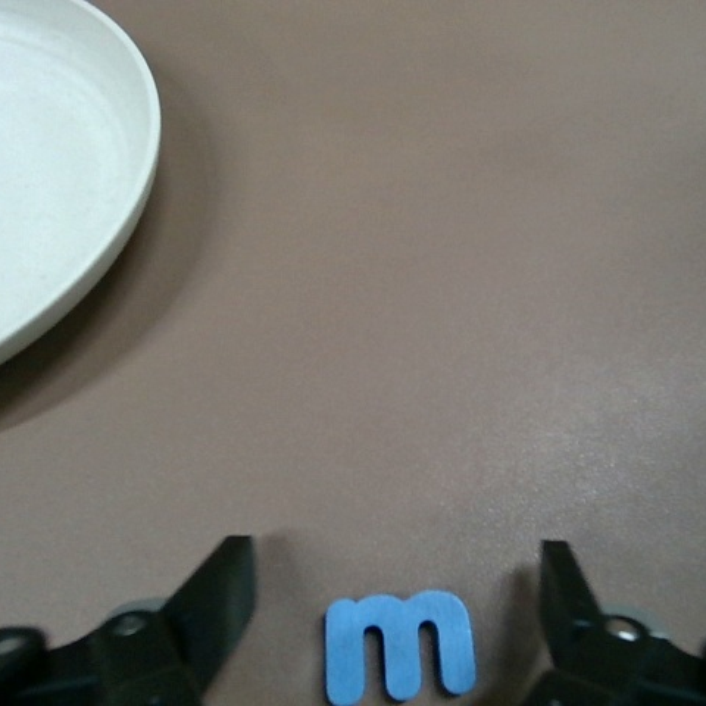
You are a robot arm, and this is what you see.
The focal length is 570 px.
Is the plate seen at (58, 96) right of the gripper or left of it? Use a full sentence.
To bring the tool in line with the plate, nudge it left.
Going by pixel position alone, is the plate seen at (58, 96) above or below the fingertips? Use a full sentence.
The plate seen at (58, 96) appears above the fingertips in the image.
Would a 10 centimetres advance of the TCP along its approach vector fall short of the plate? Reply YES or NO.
NO
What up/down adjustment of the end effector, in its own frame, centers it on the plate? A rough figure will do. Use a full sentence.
From the hand camera's perspective, the plate is offset from the gripper centerline by 16 centimetres up.
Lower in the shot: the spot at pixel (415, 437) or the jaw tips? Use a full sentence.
In the shot, the jaw tips appear lower than the spot at pixel (415, 437).
